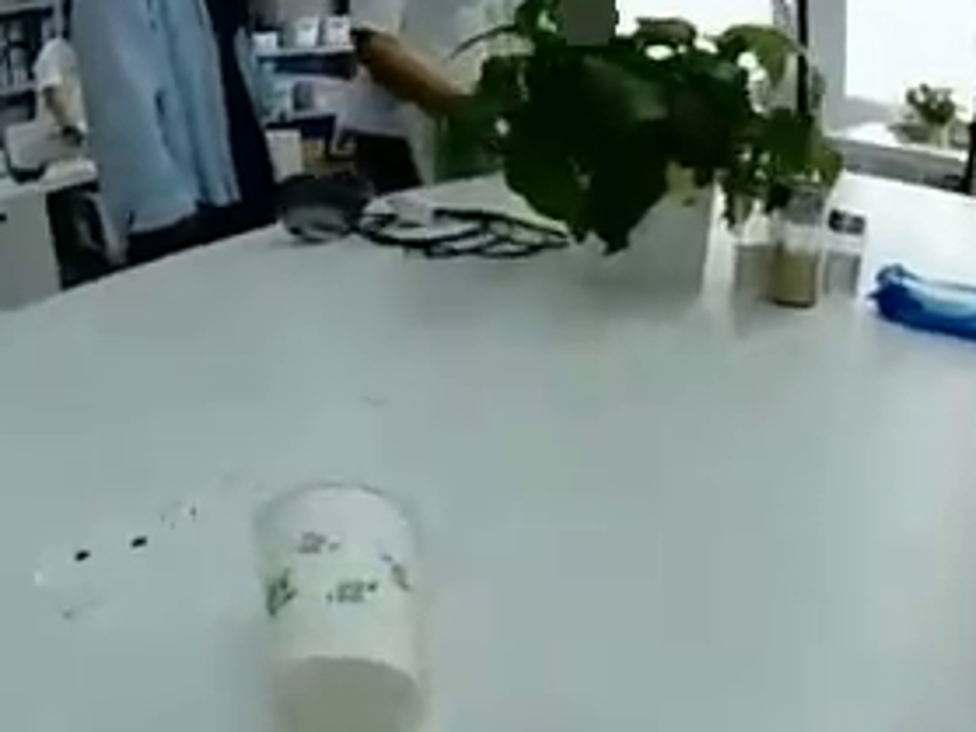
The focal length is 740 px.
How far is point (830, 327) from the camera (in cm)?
64.7
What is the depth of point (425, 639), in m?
0.309
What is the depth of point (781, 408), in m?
0.502
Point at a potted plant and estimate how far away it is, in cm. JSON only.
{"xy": [617, 131], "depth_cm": 61.4}
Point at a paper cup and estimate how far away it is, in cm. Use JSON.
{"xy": [337, 555], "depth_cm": 26.6}
